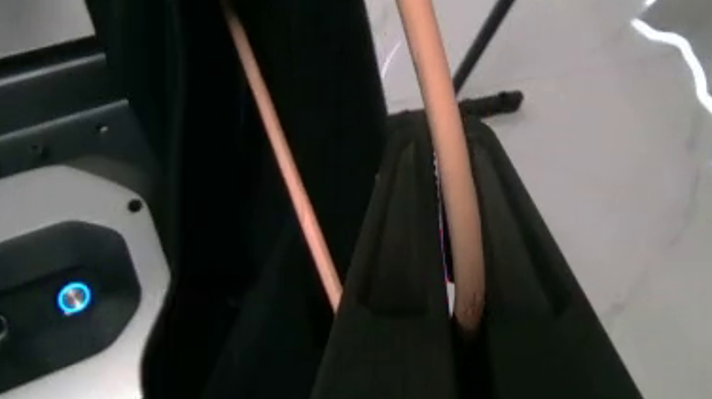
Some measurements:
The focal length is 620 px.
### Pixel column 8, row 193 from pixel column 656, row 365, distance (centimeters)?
113.8 cm.

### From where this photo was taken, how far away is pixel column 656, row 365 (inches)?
44.7 in.

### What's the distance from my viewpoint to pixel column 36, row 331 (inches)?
12.4 in.

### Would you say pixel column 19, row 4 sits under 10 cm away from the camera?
No.

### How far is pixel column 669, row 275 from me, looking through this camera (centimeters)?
121.8 cm.

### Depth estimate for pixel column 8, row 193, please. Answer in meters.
0.320 m.

